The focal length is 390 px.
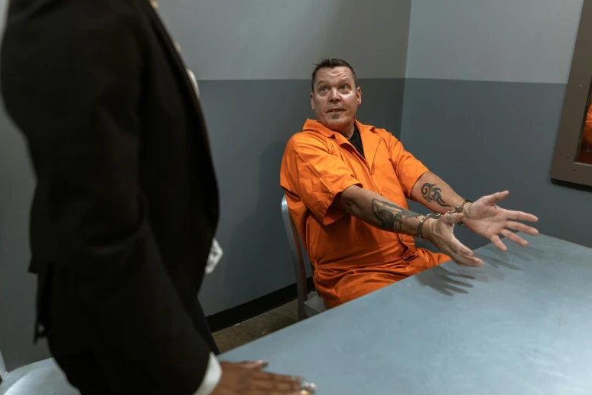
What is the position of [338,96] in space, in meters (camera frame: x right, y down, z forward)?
(0.18, -0.42, 1.62)

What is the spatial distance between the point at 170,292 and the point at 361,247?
3.39 feet

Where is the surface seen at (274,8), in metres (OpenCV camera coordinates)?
(-0.10, -0.86, 1.75)

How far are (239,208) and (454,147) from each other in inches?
51.6

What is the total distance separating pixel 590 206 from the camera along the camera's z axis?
5.86ft

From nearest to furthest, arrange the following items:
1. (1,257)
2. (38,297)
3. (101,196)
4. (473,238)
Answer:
(101,196)
(38,297)
(1,257)
(473,238)

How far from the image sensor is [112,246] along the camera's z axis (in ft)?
1.39

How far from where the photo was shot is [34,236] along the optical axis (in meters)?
0.50

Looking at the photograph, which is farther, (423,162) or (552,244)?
(423,162)

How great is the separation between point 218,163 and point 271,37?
0.63 meters

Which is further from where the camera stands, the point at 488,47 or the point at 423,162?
the point at 423,162

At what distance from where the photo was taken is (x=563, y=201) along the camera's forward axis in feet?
6.14

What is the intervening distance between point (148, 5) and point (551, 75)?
1955mm

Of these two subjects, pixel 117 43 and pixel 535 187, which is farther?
pixel 535 187

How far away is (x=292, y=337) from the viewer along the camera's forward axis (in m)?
0.80

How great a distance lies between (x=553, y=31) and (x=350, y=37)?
3.12 feet

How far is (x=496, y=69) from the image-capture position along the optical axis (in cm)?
202

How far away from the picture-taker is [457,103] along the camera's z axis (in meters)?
2.22

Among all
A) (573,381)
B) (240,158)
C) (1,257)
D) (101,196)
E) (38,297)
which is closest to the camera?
(101,196)

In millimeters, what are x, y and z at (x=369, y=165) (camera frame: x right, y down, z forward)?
(299, -130, 1582)

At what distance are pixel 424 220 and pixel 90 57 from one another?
1044 millimetres

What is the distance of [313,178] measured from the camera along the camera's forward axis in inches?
53.4

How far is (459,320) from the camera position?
35.4 inches
